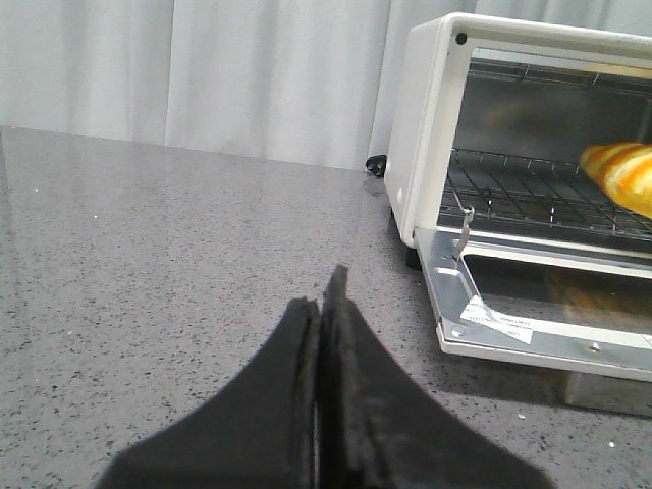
Which of the two, the point at column 167, row 47 or the point at column 632, row 123, is further from the camera?
The point at column 167, row 47.
What depth would a depth sensor at the camera report for the point at column 261, row 119?
76.3 cm.
Does the point at column 615, row 380 or the point at column 229, row 252 sit farther from the camera?
The point at column 229, row 252.
Depth reading at the point at column 418, row 380?
28.3 cm.
Estimate the camera's range to the point at column 2, row 326.
28.5 cm.
